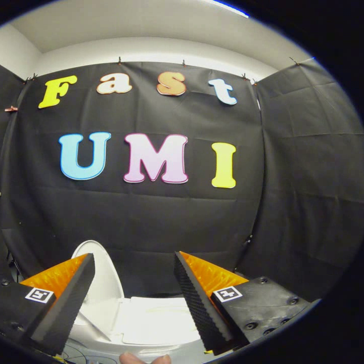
Work out how far pixel (54, 165) is from the camera's viewpoint. 0.756 m
dist pixel (163, 92) to pixel (128, 171)? 0.646 m
Depth to pixel (234, 188), please. 1.008 m
From this vantage point, how far off is pixel (128, 171)? 0.867 m
Give the depth of pixel (195, 167) relative to the camera. 0.951 m
